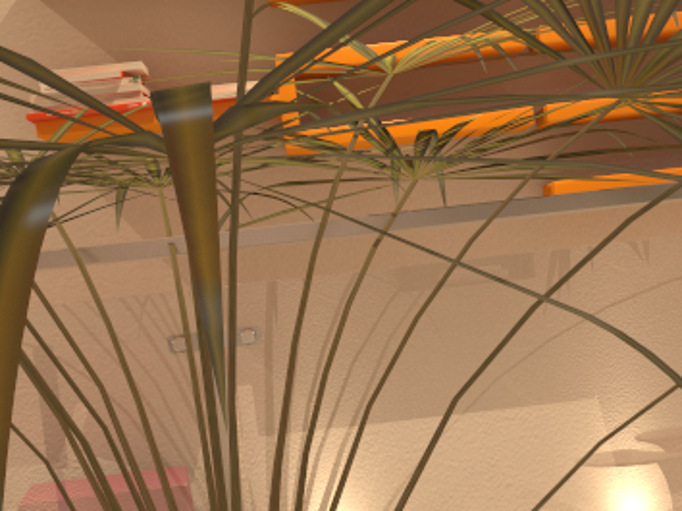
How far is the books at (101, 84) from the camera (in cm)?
400.0
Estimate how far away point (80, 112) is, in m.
3.99
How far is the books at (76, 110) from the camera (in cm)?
399.6
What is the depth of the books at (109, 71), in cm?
399.8
